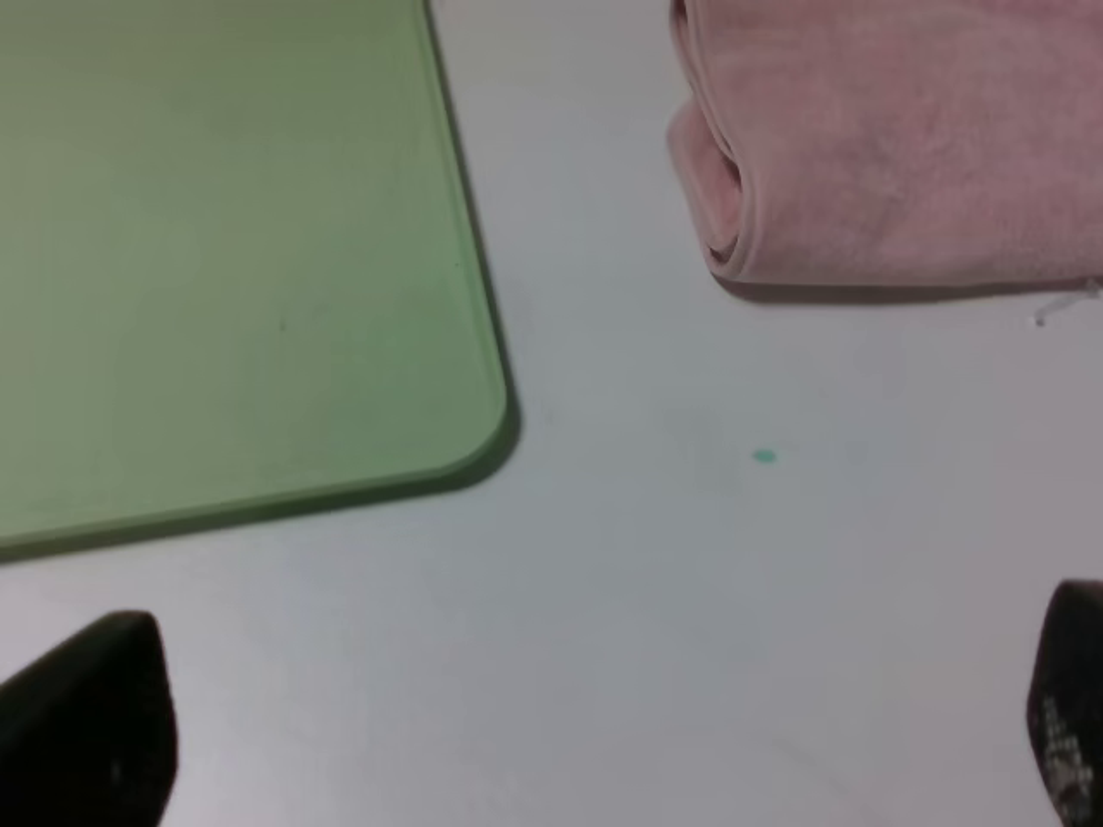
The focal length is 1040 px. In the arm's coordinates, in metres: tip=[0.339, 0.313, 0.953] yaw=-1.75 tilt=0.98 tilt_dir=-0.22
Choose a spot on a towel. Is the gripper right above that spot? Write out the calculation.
Towel: pixel (864, 142)
Where the gripper would land: below the picture
Offset right in the picture ≈ 0.120 m
Offset up in the picture ≈ 0.261 m
Picture right, in the arm's axes = (cos(yaw), sin(yaw)) = (cos(-1.75), sin(-1.75)) = (-0.178, -0.984)
Picture up, in the arm's axes = (-sin(yaw), cos(yaw)) = (0.984, -0.178)
Move = offset right × picture right + offset up × picture up = 0.120 × (-0.178, -0.984) + 0.261 × (0.984, -0.178) = (0.235, -0.165) m
Goal = tip + move = (0.339, 0.313) + (0.235, -0.165) = (0.574, 0.148) m
Distance to move = √(0.235² + (-0.165)²) = 0.287 m
Lined up (within 0.02 m)? 0.287 ≥ 0.02, so no
